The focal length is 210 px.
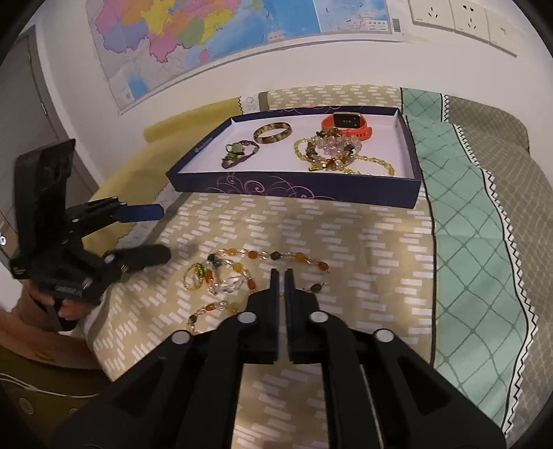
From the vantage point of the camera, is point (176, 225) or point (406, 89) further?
point (406, 89)

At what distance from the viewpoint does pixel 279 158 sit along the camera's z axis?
0.868 ft

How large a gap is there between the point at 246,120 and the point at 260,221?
252mm

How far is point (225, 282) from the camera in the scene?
0.161 meters

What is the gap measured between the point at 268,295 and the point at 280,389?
6.5cm

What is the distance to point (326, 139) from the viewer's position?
0.790 feet

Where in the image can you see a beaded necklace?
(242, 269)

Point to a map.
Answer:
(207, 35)

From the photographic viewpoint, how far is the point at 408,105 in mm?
297

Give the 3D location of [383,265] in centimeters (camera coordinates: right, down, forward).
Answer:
(7.5, 3.1, 13.7)

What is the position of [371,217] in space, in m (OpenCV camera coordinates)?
(0.078, -0.004, 0.168)

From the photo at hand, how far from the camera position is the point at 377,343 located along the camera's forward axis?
0.059 m

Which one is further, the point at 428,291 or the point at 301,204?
the point at 301,204

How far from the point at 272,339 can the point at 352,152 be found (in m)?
0.206

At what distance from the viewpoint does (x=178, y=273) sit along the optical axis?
17.8 centimetres

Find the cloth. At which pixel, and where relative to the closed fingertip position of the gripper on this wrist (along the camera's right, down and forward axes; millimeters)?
(380, 249), offset (76, -16, 17)

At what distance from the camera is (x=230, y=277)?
162mm

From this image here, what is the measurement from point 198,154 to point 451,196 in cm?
34.3

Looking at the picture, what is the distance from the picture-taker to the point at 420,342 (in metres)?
0.091

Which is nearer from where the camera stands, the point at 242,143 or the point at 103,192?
the point at 242,143

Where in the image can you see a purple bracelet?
(238,154)

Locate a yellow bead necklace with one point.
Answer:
(389, 167)

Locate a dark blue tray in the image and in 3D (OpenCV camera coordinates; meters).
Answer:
(294,190), at (0.015, -0.030, 0.199)
